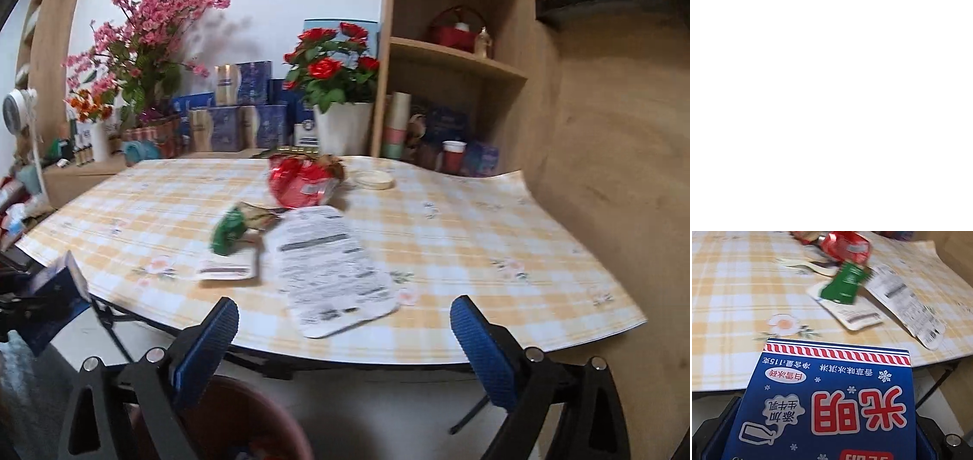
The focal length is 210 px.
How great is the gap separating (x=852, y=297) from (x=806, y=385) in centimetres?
21.2

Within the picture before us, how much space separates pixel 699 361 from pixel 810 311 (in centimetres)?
15.5

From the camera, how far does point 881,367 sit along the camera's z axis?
0.095 m

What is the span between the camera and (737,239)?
15.76 inches

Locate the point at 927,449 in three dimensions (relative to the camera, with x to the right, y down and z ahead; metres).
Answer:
(0.037, 0.039, 0.069)

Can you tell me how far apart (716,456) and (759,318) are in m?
0.198

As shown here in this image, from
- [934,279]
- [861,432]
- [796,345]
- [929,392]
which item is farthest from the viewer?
[929,392]

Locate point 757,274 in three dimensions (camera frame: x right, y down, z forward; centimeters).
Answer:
(-11.8, -11.2, 31.2)

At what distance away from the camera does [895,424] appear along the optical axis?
0.261ft

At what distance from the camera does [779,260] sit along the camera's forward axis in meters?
0.365

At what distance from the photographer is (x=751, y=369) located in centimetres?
19.3

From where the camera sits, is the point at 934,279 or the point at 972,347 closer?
the point at 972,347

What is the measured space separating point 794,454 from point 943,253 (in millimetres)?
1077

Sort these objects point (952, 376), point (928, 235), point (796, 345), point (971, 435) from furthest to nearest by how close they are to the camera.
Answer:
point (952, 376)
point (928, 235)
point (971, 435)
point (796, 345)

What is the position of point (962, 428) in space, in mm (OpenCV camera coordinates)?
(612, 389, 815)

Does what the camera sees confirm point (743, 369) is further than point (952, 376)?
No

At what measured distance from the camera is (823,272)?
367 millimetres

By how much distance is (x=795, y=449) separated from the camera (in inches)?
2.91

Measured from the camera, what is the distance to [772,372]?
0.094 m

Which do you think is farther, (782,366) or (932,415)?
(932,415)

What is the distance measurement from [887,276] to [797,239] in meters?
0.254

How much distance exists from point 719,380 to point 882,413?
154mm

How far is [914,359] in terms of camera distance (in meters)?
0.273
